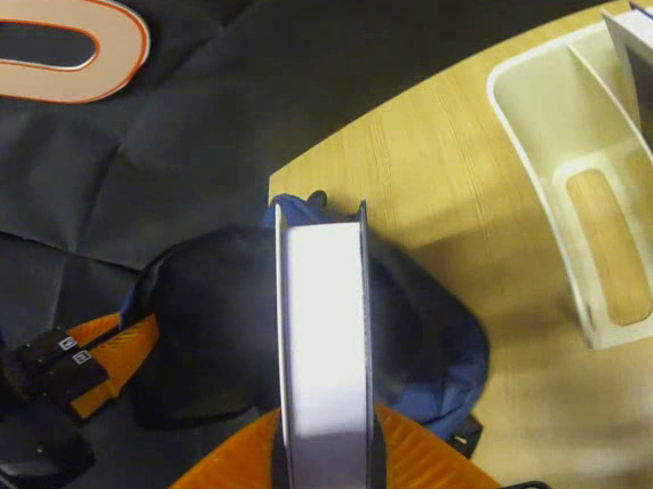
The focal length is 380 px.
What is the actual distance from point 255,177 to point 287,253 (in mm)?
590

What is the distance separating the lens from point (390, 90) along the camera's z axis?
1.895ft

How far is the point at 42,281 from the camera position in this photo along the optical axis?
0.665 meters

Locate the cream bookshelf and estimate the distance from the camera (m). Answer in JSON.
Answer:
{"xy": [607, 295], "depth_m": 0.307}

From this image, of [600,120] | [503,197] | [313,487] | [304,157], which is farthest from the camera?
[304,157]

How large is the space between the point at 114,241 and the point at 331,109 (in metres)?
0.540

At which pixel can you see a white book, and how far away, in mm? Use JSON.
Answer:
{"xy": [324, 341], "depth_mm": 127}

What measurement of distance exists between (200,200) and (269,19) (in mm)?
429

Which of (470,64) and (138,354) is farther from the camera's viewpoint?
(470,64)

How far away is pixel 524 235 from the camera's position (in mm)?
395

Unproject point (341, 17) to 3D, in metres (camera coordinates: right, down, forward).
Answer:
(0.023, -0.337, 0.392)

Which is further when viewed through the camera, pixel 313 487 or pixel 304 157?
pixel 304 157

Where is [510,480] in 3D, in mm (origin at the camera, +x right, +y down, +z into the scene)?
(226, 317, 309)

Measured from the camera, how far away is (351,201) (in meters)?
0.604

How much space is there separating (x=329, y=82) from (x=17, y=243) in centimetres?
70.7

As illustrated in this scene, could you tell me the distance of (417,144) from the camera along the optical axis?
0.539m

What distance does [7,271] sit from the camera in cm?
59.1

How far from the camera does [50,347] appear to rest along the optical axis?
228mm

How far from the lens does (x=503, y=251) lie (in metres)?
0.410
